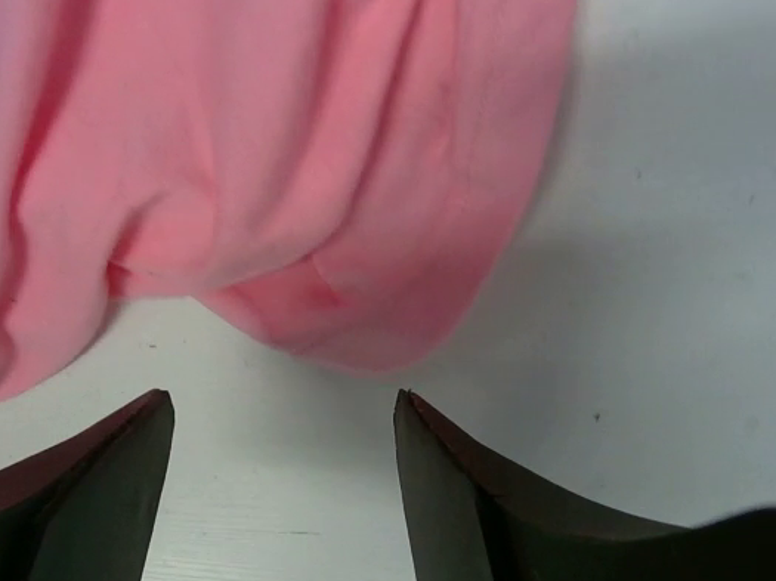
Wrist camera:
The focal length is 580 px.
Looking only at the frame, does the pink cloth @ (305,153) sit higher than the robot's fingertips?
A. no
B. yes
B.
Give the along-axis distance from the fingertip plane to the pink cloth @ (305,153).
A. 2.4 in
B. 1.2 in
A.
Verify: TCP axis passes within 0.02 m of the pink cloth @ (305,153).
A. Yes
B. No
B.
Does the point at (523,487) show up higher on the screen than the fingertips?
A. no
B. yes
A.
